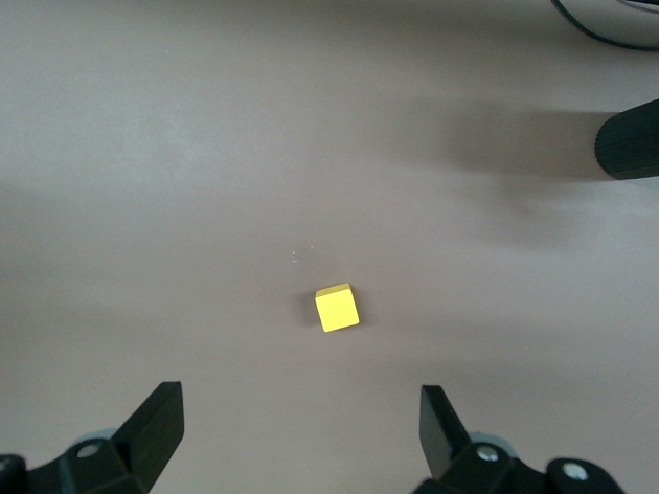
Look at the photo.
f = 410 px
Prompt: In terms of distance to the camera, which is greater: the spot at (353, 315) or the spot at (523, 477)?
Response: spot at (353, 315)

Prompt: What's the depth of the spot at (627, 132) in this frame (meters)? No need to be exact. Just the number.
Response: 0.49

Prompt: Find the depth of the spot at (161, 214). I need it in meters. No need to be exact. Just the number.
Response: 0.58

